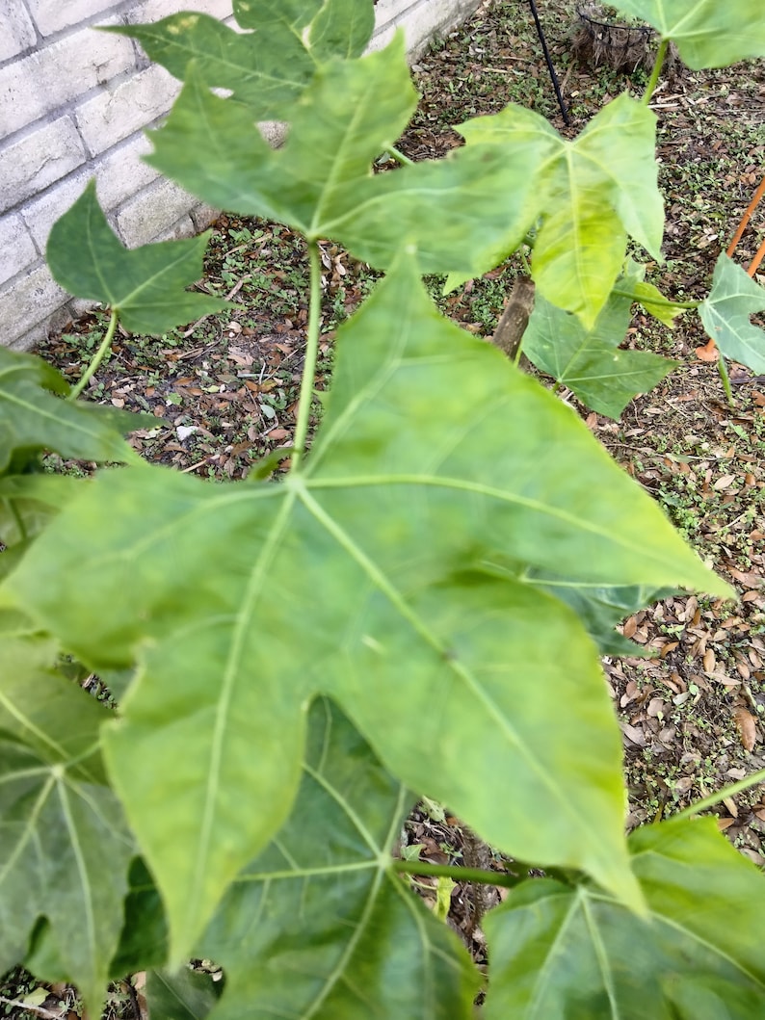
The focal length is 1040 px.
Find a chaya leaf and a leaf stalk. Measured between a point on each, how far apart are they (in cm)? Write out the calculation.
Chaya leaf: at (344, 169), depth ≈ 48.5 cm
Leaf stalk: at (308, 355), depth ≈ 49.2 cm
Gap across the image ≈ 8.8 cm
Depth gap = 49.2 - 48.5 = 0.7 cm
Total distance = √(gap across the image² + depth gap²) = √(8.8² + 0.7²) = 8.8 cm
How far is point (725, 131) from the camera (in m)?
2.27
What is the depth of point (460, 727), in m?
0.41
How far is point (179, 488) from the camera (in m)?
0.44
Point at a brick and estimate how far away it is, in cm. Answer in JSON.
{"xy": [126, 108], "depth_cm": 161.5}
